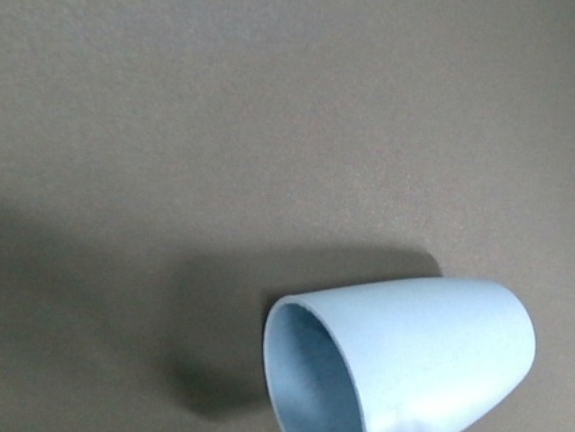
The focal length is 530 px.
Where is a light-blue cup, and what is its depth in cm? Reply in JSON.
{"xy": [381, 368], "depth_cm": 18.8}
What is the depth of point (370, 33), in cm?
20.5
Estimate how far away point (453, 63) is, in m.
0.229
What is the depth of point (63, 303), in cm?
18.3
